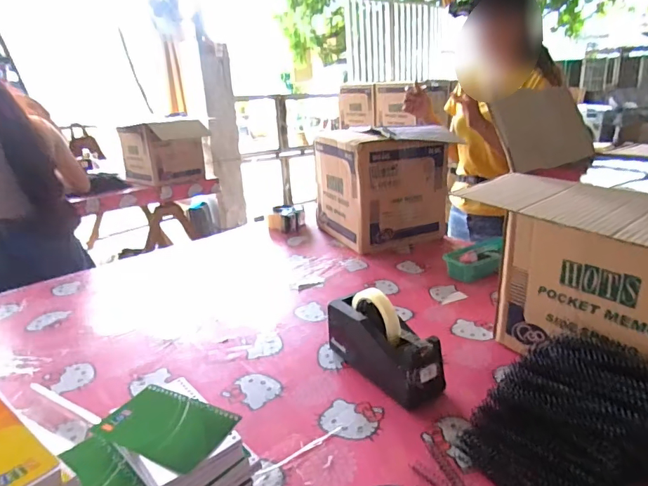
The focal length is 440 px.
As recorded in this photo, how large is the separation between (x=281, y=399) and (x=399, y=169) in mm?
694

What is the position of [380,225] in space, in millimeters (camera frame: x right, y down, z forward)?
(153, -46, 1176)

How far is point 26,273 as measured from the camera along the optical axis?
1.698 m

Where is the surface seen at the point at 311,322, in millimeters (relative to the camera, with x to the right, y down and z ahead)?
(-23, 152, 859)

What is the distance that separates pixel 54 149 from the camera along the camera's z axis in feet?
5.363

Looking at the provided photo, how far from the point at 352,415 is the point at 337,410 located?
0.024 m

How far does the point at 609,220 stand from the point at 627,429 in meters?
0.221

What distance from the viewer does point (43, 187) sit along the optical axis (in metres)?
1.646

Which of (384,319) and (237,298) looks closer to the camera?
(384,319)

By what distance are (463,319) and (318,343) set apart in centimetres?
28.3

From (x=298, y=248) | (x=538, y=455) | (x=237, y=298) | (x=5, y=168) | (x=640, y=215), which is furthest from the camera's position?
(x=5, y=168)

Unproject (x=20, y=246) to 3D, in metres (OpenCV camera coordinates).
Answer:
(-1.102, 0.011, 1.680)

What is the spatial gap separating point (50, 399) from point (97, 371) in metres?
0.105

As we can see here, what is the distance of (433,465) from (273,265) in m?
0.722

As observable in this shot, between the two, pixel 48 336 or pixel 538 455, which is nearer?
pixel 538 455

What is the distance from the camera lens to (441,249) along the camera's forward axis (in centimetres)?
122.8

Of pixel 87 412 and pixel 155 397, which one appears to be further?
pixel 87 412

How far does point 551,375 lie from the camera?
531mm

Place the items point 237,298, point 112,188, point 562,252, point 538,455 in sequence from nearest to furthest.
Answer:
point 538,455 → point 562,252 → point 237,298 → point 112,188

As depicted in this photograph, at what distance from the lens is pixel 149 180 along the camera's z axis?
2096 mm

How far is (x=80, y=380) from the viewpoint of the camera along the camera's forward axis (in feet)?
2.401

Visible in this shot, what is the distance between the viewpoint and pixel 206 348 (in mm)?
783

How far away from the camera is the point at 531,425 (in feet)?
1.689
